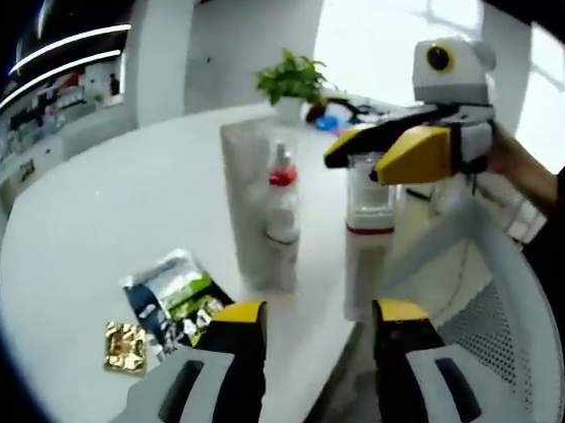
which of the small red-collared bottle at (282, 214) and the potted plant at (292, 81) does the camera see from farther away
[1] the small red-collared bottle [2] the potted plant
2
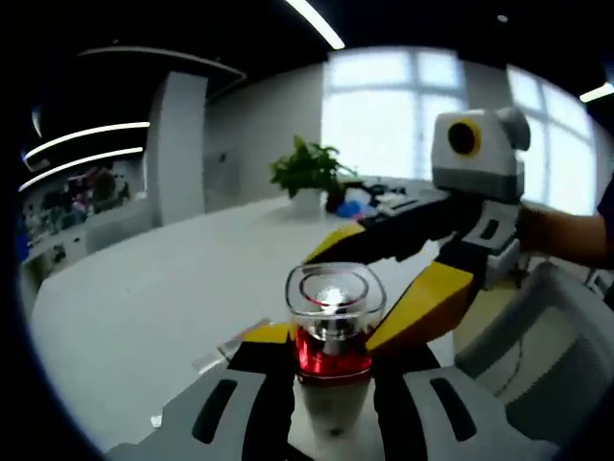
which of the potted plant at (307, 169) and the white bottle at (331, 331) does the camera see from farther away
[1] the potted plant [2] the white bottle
1
